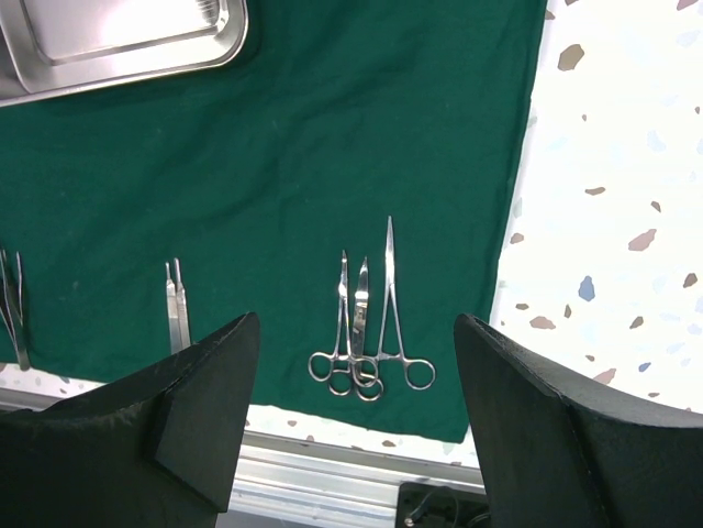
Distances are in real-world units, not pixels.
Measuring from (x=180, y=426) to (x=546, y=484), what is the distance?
0.069m

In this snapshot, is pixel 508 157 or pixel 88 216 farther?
pixel 88 216

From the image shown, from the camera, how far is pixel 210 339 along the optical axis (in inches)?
4.60

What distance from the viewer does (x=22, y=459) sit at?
49 mm

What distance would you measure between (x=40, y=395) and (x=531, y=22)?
59.7cm

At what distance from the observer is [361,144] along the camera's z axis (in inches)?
13.23

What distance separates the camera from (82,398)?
7.7 centimetres

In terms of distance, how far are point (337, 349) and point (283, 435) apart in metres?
0.122

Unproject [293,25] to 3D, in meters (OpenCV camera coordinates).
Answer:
(-0.049, -0.182, 0.318)

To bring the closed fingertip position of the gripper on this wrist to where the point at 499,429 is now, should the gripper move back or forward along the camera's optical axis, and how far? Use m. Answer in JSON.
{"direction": "back", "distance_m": 0.048}

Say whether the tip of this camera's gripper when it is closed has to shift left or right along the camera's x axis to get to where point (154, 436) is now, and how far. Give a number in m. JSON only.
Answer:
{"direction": "left", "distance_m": 0.034}

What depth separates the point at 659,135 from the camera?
0.303 m

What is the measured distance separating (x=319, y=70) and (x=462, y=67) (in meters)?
0.106

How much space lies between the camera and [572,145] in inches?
12.39

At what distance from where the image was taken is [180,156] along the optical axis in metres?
0.361

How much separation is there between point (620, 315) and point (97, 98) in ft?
1.539

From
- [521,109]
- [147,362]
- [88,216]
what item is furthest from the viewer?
[147,362]

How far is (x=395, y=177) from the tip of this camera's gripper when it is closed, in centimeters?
21.3

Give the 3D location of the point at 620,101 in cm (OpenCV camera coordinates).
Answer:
(18.3, -11.9, 30.1)

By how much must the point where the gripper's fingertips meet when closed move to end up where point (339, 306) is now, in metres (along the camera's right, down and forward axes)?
(-0.016, 0.013, 0.231)

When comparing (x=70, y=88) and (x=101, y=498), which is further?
(x=70, y=88)

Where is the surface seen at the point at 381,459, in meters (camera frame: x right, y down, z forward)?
(0.021, 0.186, 0.427)

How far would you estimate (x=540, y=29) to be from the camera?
0.939 feet

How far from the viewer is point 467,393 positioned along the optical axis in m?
0.131

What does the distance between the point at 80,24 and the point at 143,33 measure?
0.055m

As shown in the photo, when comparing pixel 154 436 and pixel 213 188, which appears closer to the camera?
pixel 154 436

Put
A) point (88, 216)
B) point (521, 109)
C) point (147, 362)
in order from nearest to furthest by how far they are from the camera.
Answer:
1. point (521, 109)
2. point (88, 216)
3. point (147, 362)
